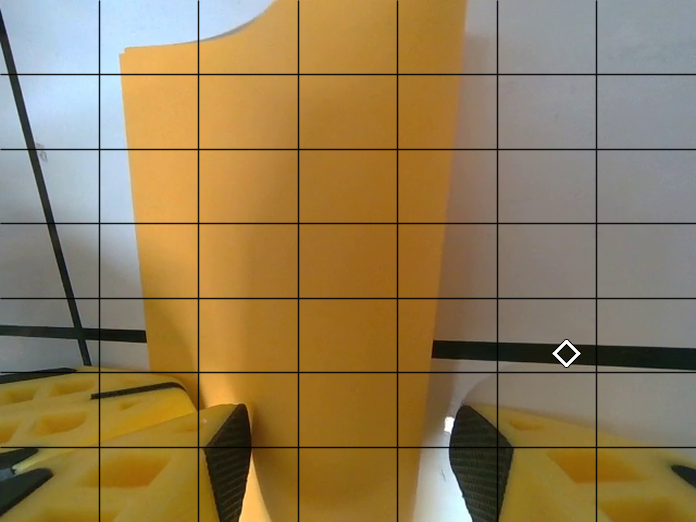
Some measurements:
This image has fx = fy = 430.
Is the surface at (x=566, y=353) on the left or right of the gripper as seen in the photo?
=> right
